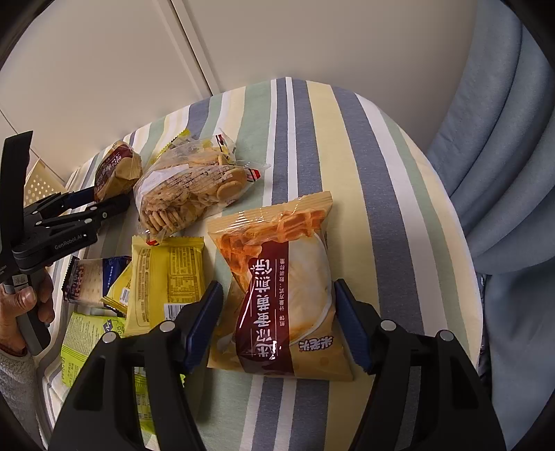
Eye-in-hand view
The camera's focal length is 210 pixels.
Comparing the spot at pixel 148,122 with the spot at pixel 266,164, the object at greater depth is the spot at pixel 148,122.
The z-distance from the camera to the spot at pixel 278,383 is 3.8 inches.
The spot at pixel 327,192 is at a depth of 4.9 inches.
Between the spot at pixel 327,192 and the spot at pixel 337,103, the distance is 5.5 inches.
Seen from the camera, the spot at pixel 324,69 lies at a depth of 8.6 inches.
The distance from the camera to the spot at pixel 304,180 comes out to 6.2 inches.
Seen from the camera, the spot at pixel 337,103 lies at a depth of 7.7 inches.
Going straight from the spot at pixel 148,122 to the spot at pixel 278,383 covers 14.2 inches.
